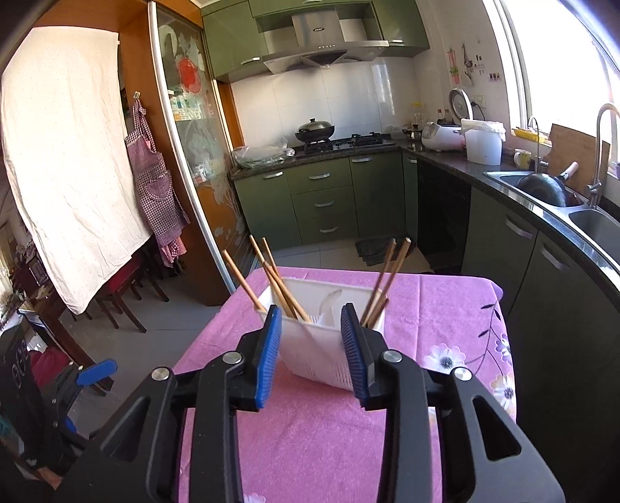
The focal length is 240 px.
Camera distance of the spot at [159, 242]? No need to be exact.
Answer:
119 cm
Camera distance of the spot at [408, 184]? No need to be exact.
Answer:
157 cm
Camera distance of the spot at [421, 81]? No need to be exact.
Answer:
154 cm
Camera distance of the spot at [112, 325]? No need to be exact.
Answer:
163 cm
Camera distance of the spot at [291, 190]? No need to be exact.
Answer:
173 cm
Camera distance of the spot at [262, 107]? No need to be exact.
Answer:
184 cm
